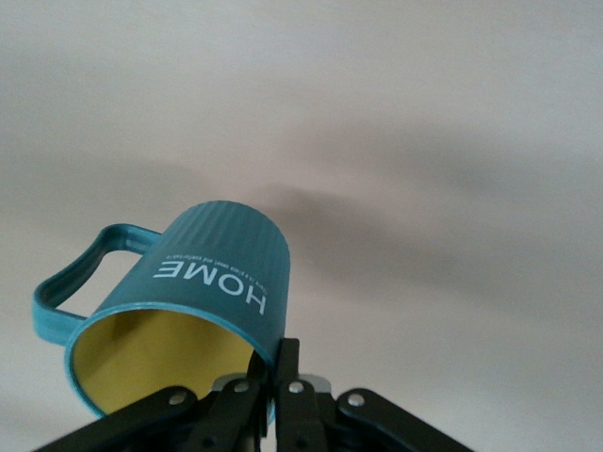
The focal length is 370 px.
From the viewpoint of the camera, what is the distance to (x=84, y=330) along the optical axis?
13.1 centimetres

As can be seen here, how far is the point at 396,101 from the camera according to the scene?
0.939 feet

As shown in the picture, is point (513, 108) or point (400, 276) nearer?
point (513, 108)

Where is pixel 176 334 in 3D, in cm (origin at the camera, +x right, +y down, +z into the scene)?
(-6.9, 5.8, 19.7)

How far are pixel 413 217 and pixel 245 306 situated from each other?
0.230m

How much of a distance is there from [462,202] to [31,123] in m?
0.383

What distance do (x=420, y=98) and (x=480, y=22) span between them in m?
0.063

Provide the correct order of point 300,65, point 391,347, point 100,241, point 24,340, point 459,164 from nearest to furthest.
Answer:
point 100,241, point 300,65, point 459,164, point 391,347, point 24,340

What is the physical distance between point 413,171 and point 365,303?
0.462ft

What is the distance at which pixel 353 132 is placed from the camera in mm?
299

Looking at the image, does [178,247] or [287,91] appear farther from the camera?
[287,91]

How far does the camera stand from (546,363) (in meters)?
0.382

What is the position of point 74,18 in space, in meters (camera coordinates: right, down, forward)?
(-0.177, -0.162, 0.280)

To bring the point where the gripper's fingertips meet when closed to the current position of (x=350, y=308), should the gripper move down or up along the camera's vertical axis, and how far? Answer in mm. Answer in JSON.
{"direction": "down", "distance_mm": 23}

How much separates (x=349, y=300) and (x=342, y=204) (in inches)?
4.09

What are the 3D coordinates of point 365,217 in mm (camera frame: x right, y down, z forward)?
(55, -9, 329)

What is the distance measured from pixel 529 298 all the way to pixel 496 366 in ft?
0.298

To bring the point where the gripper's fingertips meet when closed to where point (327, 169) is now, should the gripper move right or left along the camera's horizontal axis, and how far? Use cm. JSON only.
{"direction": "right", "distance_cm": 3.1}

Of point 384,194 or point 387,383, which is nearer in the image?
point 384,194

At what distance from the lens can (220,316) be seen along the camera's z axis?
0.122 metres

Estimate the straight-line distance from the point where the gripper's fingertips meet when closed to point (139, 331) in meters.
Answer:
0.074

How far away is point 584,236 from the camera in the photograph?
0.320 metres

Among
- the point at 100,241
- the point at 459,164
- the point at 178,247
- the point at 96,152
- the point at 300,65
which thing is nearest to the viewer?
the point at 178,247

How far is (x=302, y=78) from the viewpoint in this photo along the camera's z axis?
11.22 inches

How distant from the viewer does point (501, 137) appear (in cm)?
29.1

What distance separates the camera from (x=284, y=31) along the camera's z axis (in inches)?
10.72

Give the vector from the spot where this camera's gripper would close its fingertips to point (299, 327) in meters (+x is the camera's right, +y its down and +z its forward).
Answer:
(0.006, 0.046, 0.223)
